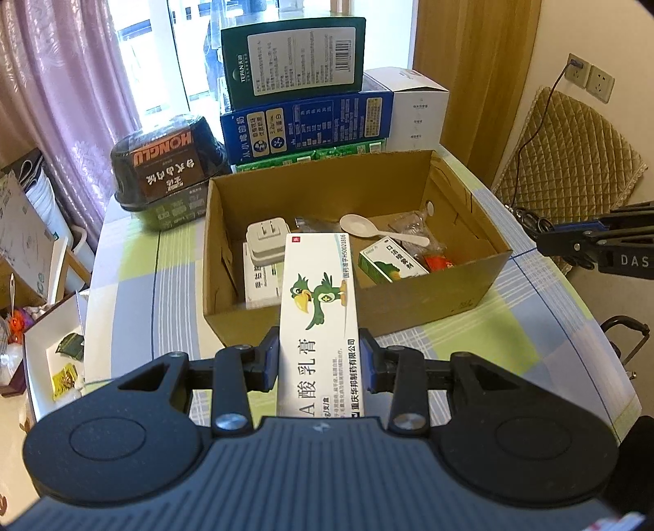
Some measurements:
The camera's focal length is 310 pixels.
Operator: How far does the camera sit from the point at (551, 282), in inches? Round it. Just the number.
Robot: 17
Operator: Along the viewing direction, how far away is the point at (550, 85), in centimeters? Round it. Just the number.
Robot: 65
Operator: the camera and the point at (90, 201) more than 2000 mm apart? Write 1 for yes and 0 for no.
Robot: 0
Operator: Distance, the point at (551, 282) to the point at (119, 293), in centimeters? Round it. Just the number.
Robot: 74
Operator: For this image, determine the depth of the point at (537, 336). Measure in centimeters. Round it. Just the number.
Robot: 36
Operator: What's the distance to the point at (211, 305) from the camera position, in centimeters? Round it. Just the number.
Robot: 27
